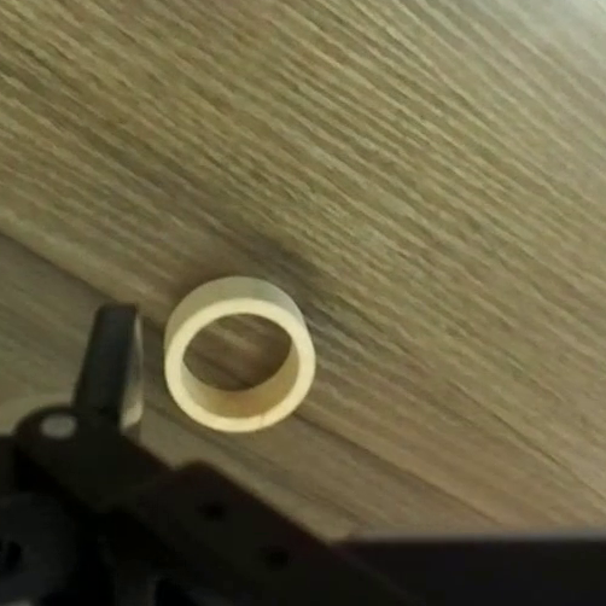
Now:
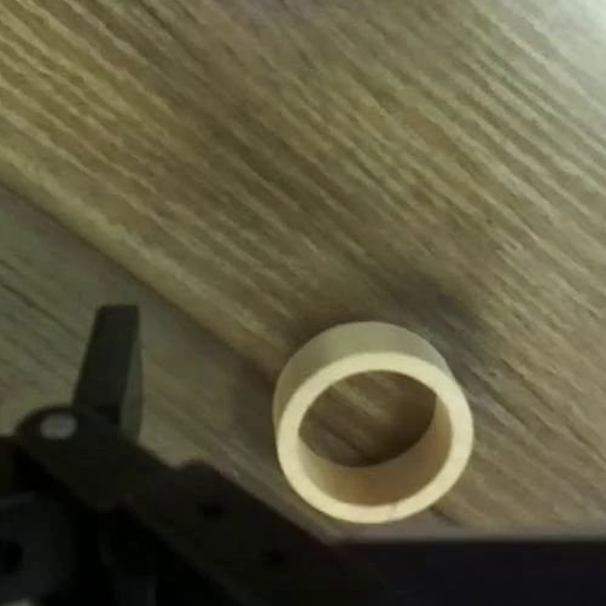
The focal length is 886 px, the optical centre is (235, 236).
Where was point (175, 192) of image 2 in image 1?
[67, 190]
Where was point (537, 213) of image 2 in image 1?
[350, 181]
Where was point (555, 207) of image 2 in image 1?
[363, 175]
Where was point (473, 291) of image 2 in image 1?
[309, 245]
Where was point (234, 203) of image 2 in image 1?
[114, 194]
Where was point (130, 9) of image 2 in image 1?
[14, 53]
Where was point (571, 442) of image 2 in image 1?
[402, 355]
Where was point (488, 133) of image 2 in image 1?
[303, 123]
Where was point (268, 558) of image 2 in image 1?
on the gripper
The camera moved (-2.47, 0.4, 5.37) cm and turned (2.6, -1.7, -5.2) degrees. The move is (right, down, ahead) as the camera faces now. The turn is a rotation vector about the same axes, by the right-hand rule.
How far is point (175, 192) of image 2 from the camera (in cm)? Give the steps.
In image 1: (67, 190)
Lens distortion: small
Without the rotation = (67, 190) rotated by (-2.6, 1.7, 5.2) degrees = (97, 217)
Disparity in x = 97 - 175 = -78 px
Pixels from centre = 97 - 235 = -138 px
Depth = (focal length * move right - pixels from centre * move ahead) / disparity = (886 * (-2.47) - (-138) * 5.37) / (-78) = (-2188.42 - (-741.06)) / (-78) = -1447.36 / (-78) = 18.6 cm
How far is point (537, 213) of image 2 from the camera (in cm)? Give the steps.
In image 1: (350, 181)
Lens distortion: small
Without the rotation = (350, 181) rotated by (-2.6, 1.7, 5.2) degrees = (379, 233)
Disparity in x = 379 - 537 = -158 px
Pixels from centre = 379 - 235 = 144 px
Depth = (focal length * move right - pixels from centre * move ahead) / disparity = (886 * (-2.47) - 144 * 5.37) / (-158) = (-2188.42 - 773.28) / (-158) = -2961.7 / (-158) = 18.7 cm
